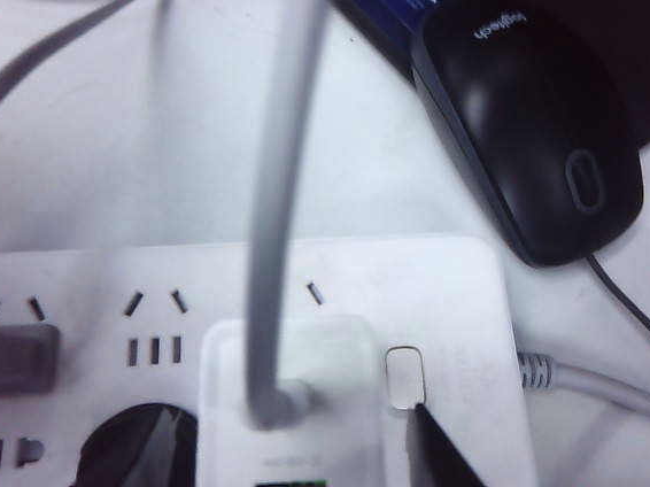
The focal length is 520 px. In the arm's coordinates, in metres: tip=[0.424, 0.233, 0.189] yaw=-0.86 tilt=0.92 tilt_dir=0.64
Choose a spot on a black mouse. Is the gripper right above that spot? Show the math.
Black mouse: at (520, 97)
Going straight down, the gripper lands at: (290, 412)
Gap right in the picture ≈ 0.073 m
Gap up in the picture ≈ 0.102 m
Picture right, in the arm's axes = (cos(yaw), sin(yaw)) = (cos(-0.86), sin(-0.86)) = (0.652, -0.758)
Picture up, in the arm's axes = (-sin(yaw), cos(yaw)) = (0.758, 0.652)
Move = gap right · picture right + gap up · picture up = 0.073 · (0.652, -0.758) + 0.102 · (0.758, 0.652) = (0.125, 0.011) m
New position = tip + move = (0.424, 0.233) + (0.125, 0.011) = (0.549, 0.244) m
Length of the move = √(0.125² + 0.011²) = 0.125 m
Lined up (within 0.02 m)? 0.125 ≥ 0.02, so no
